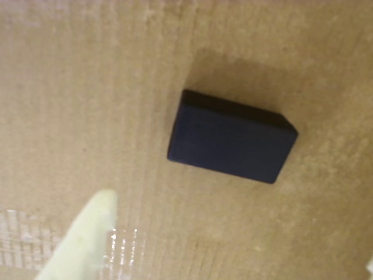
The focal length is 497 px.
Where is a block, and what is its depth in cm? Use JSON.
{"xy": [232, 137], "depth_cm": 13.7}
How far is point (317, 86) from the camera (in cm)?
14.9
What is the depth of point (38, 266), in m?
0.198
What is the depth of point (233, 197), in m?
0.176
